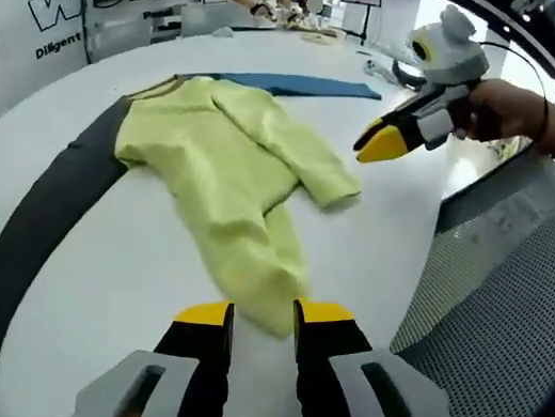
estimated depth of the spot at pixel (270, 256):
14.8 centimetres.
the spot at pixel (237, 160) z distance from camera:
22.4 centimetres.
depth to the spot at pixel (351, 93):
42.9 centimetres.
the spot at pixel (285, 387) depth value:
10.6 centimetres.
